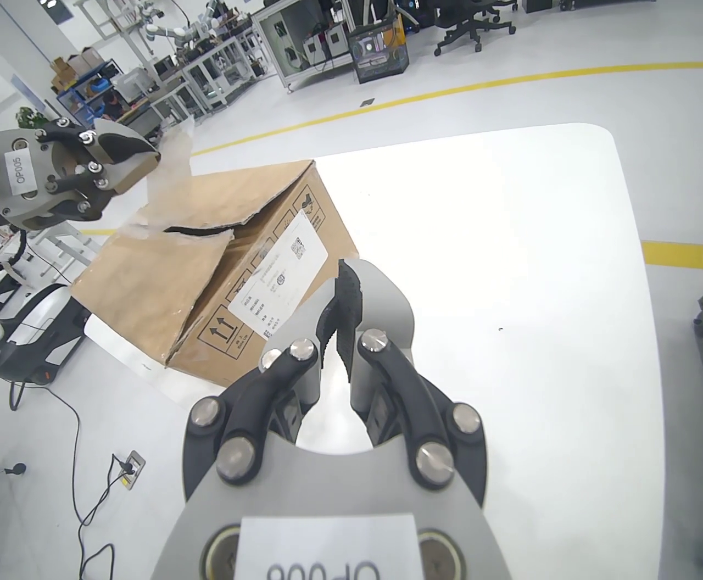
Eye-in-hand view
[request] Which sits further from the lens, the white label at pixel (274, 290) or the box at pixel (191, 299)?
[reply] The white label
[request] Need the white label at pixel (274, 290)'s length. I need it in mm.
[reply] 125 millimetres
